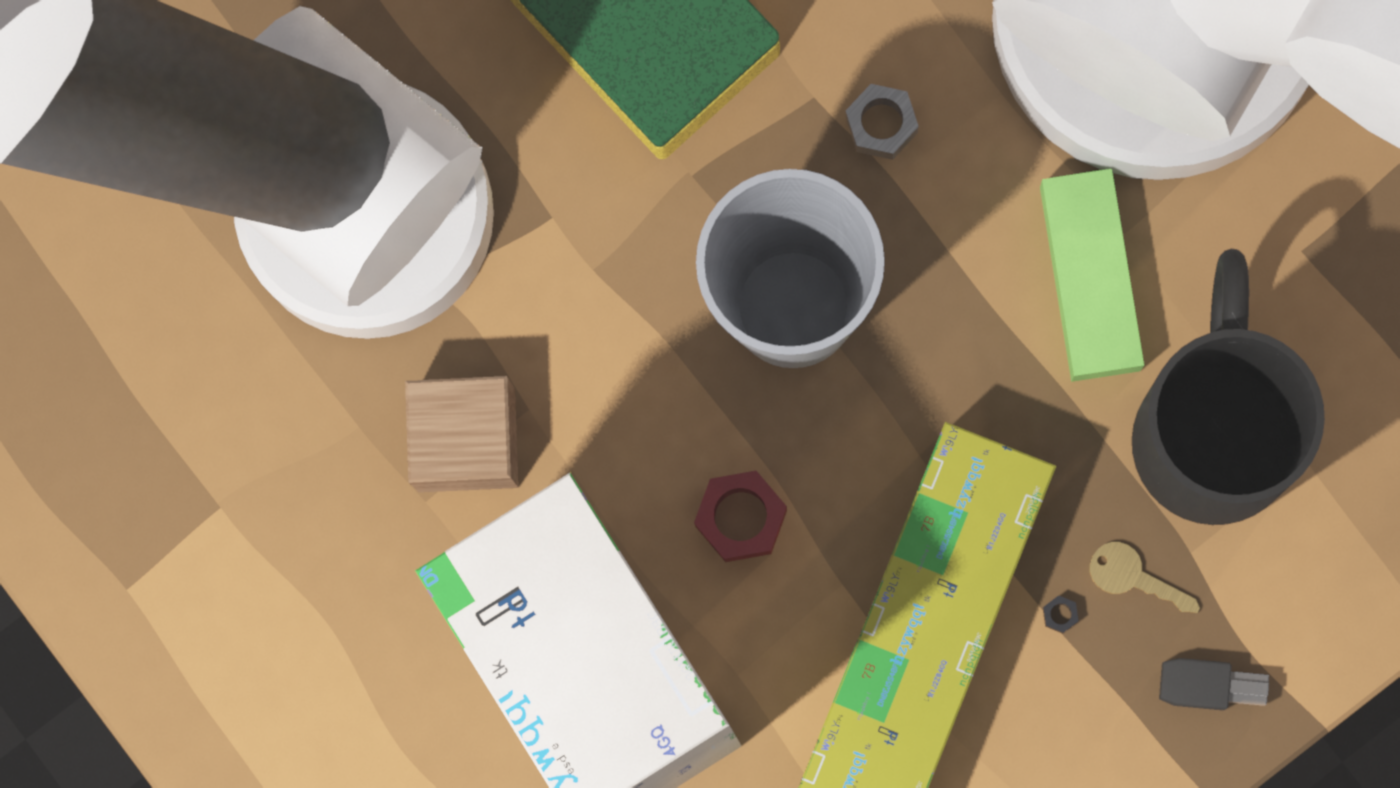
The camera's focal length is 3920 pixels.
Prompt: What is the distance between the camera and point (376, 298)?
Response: approx. 154 cm

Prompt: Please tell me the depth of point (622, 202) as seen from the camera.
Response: approx. 157 cm

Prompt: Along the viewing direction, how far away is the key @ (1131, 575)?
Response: approx. 154 cm

